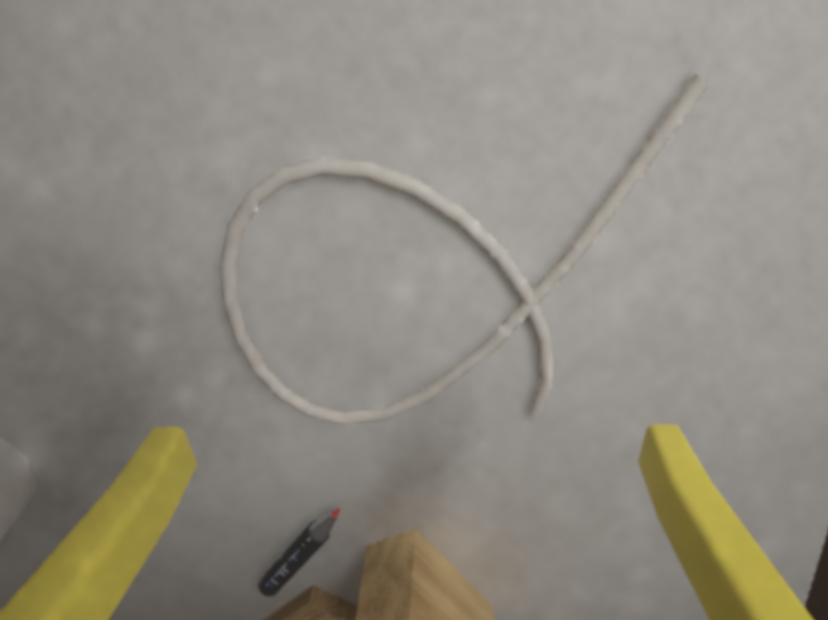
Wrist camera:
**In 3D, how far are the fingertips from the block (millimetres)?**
198

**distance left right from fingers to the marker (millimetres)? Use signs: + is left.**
77

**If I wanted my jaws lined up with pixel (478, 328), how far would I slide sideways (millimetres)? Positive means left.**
-19

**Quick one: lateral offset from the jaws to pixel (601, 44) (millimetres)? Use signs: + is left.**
-55

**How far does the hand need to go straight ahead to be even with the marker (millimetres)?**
93

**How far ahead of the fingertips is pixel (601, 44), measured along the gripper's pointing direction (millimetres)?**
102

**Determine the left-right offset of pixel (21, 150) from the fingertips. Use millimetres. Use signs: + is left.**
143

